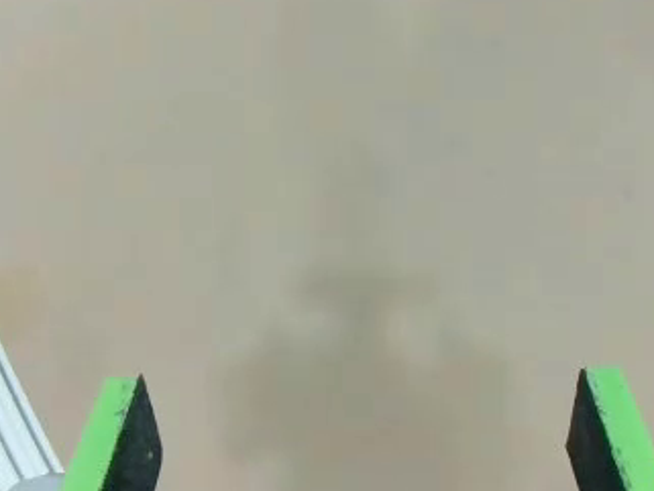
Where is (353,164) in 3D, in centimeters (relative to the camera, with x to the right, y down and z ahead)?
(1.6, -4.9, 44.3)

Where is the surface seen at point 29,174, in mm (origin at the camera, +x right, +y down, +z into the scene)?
(-192, -43, 450)

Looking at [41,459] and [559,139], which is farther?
[41,459]

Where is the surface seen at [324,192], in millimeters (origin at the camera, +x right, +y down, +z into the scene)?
(-1, -32, 442)

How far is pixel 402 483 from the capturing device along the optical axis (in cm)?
42.1

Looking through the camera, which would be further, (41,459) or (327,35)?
(41,459)

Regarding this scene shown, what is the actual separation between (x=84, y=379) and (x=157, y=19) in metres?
0.233

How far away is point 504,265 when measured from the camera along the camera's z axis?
43.4 centimetres

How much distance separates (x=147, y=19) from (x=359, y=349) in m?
0.250

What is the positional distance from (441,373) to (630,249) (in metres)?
0.140

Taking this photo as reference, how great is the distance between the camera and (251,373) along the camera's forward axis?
431 mm

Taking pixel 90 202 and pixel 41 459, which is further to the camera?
pixel 41 459

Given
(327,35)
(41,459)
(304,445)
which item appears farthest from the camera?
(41,459)

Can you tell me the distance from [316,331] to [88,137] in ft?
0.617

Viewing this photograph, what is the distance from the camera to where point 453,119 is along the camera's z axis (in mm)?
445

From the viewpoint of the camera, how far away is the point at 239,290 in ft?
1.435

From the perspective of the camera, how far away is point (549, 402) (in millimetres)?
423

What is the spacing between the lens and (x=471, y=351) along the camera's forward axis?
0.429 m

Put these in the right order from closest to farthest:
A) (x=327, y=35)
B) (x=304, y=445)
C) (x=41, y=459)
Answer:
(x=304, y=445)
(x=327, y=35)
(x=41, y=459)

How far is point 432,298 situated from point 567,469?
0.134m

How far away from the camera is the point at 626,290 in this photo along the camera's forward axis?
0.429 metres

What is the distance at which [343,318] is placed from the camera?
433 millimetres

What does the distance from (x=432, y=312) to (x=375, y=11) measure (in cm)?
19.3
